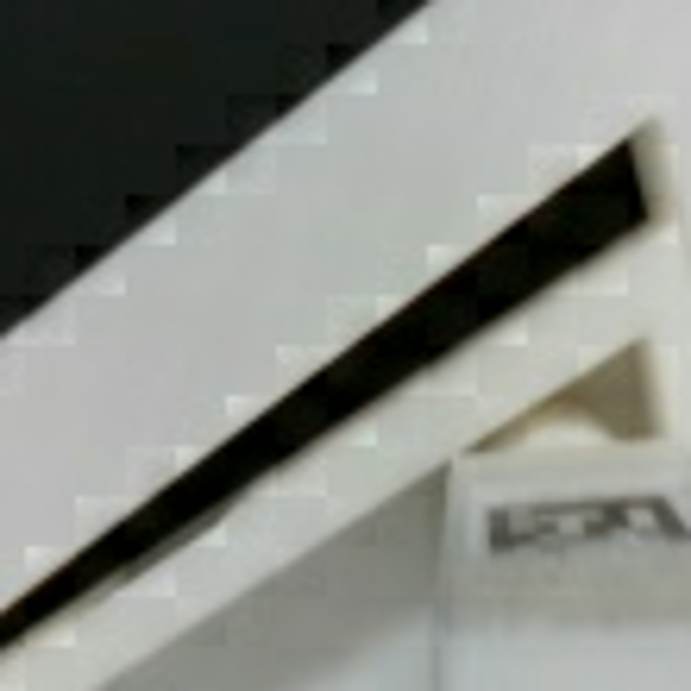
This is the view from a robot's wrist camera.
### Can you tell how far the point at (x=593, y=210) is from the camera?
Roughly 0.153 metres.

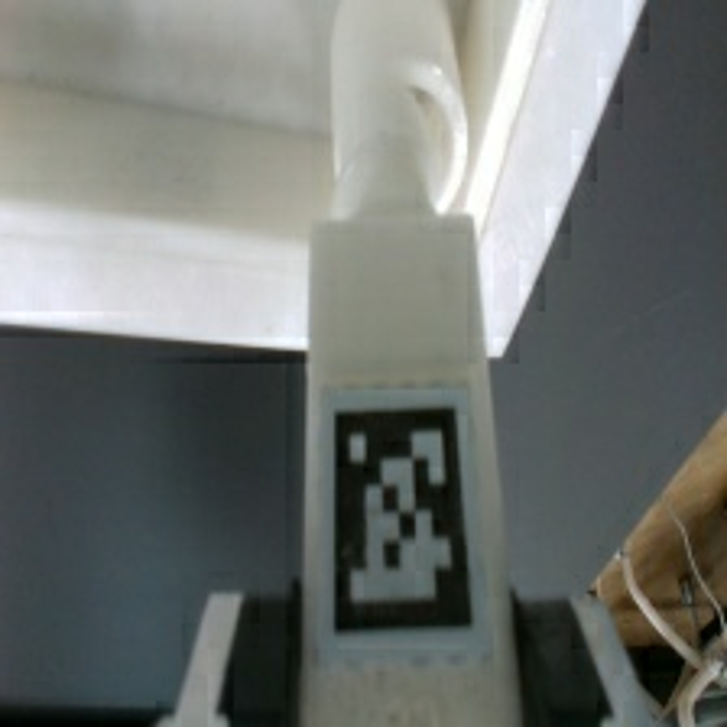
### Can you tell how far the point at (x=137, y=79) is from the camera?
Roughly 0.137 metres.

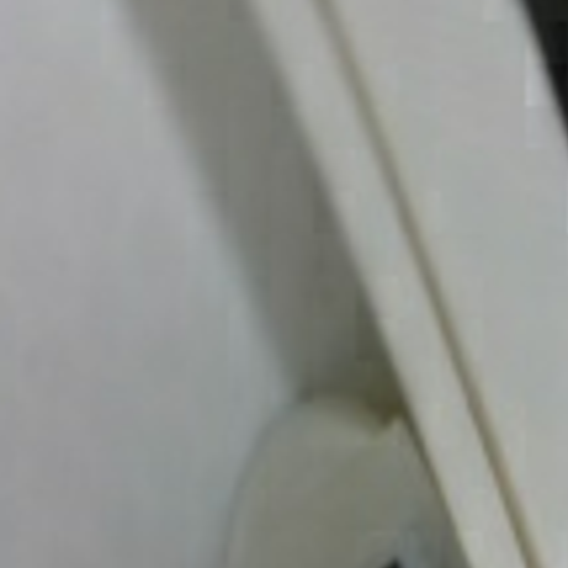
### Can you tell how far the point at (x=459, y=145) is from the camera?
Roughly 0.107 metres.

